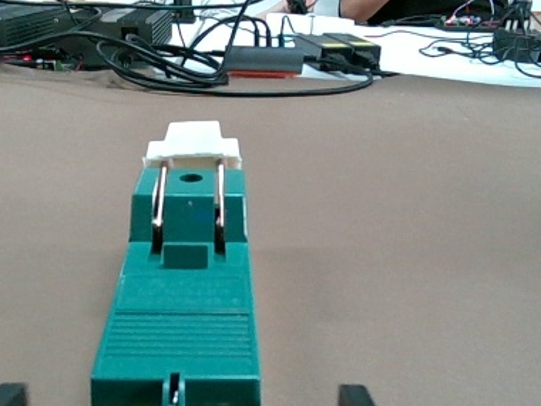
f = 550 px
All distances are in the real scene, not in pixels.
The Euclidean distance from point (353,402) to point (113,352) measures 6.3cm.
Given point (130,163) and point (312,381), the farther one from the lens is point (130,163).
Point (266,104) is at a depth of 51.9cm.
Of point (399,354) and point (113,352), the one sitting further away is point (399,354).
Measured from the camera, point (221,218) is 19.7cm away.
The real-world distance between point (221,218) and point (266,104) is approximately 33.6cm.
